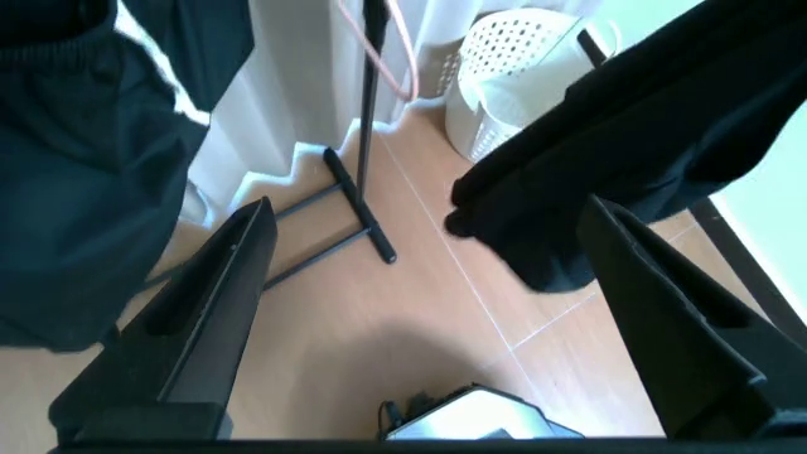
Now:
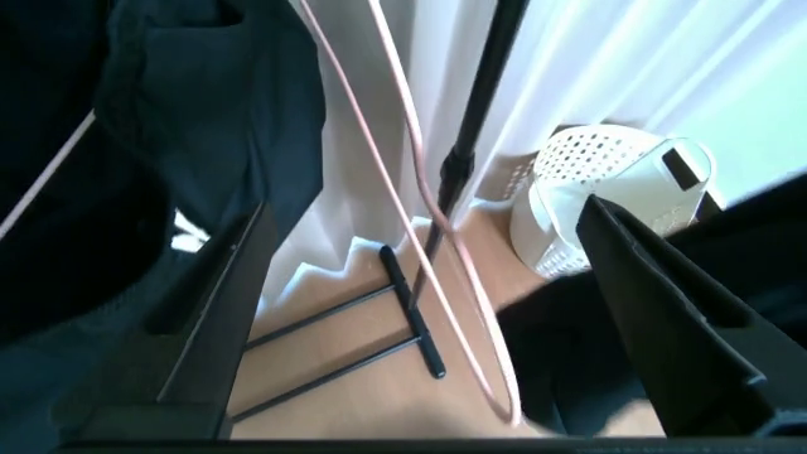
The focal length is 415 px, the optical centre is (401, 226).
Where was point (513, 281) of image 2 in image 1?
[452, 171]
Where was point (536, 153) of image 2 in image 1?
[462, 39]
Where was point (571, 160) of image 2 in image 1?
[497, 51]
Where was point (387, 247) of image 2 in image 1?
[330, 150]
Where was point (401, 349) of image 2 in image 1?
[353, 241]
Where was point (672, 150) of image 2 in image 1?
[584, 30]
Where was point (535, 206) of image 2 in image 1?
[464, 89]
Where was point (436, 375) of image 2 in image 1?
[388, 260]
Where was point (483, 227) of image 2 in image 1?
[421, 126]
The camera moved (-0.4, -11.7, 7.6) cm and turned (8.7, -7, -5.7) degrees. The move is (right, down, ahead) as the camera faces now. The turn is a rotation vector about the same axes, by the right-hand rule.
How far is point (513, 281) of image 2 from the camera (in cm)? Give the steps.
In image 1: (452, 171)
Lens distortion: small
With the camera's turn undone = (452, 171) rotated by (-8.7, 7, 5.7) degrees = (506, 242)
Disparity in y = 242 - 281 = -39 px
Pixels from centre = 242 - 226 = 16 px
Depth = (focal length × move down - pixels from centre × move ahead) / disparity = (415 × (-11.7) - 16 × 7.6) / (-39) = (-4855.5 - 121.6) / (-39) = -4977.1 / (-39) = 127.6 cm
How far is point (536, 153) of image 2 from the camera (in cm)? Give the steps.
In image 1: (462, 39)
Lens distortion: small
With the camera's turn undone = (462, 39) rotated by (-8.7, 7, 5.7) degrees = (525, 116)
Disparity in y = 116 - 153 = -37 px
Pixels from centre = 116 - 226 = -110 px
Depth = (focal length × move down - pixels from centre × move ahead) / disparity = (415 × (-11.7) - (-110) × 7.6) / (-37) = (-4855.5 - (-836)) / (-37) = -4019.5 / (-37) = 108.6 cm
